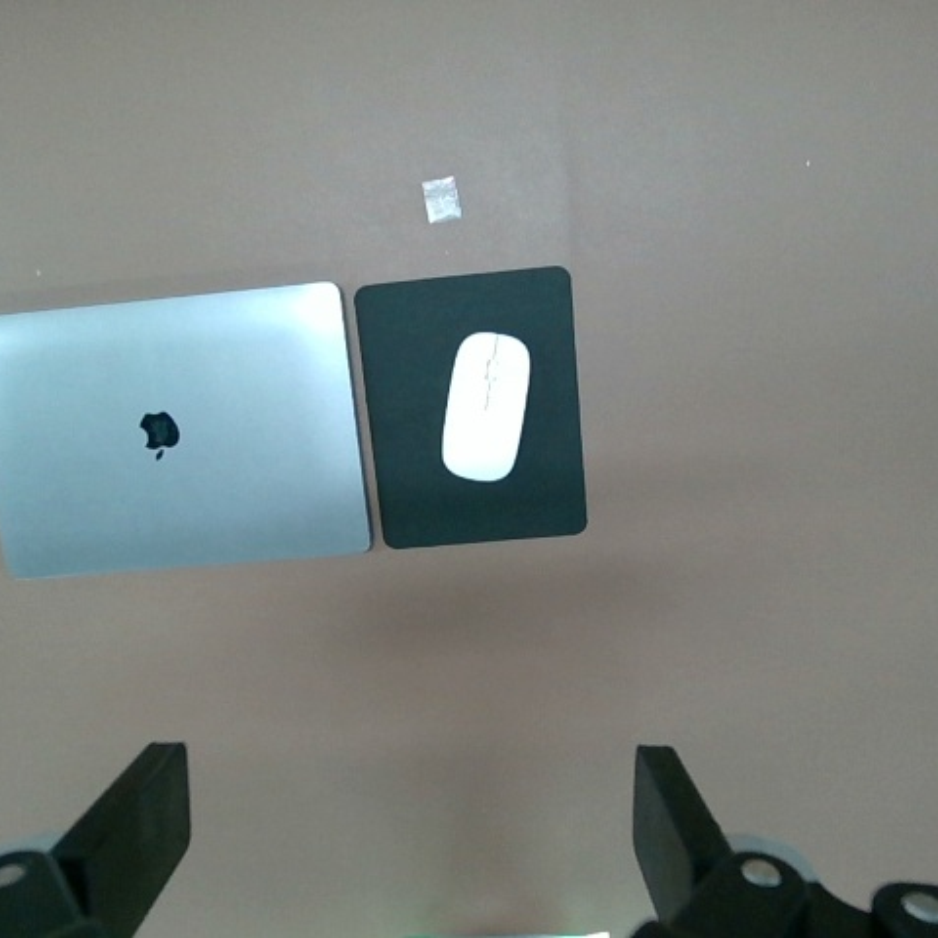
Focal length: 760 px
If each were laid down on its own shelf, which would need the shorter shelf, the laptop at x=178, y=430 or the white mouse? The white mouse
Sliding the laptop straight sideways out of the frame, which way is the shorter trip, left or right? Left
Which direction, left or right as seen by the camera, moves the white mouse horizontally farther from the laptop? Right
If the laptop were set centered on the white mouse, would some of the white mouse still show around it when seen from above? No
